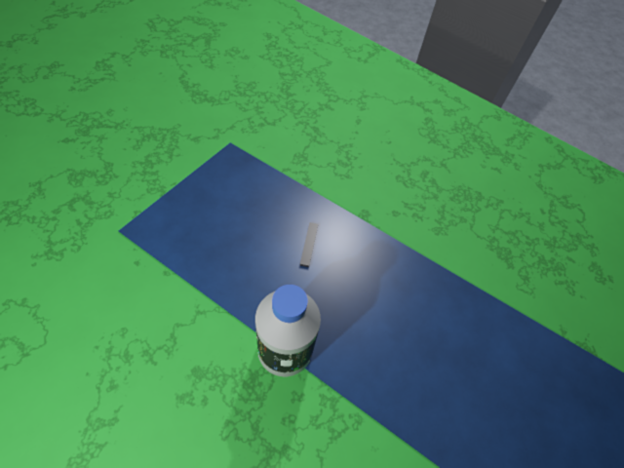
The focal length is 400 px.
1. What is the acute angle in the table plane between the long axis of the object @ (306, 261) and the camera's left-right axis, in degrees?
80
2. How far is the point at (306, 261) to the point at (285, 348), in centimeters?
16.2
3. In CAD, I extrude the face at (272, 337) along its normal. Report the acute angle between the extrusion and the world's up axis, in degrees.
56
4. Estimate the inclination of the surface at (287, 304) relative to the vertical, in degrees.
90
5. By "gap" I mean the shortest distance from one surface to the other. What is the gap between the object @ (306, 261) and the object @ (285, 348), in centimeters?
7.6
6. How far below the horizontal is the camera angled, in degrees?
55
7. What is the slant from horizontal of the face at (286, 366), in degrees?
90
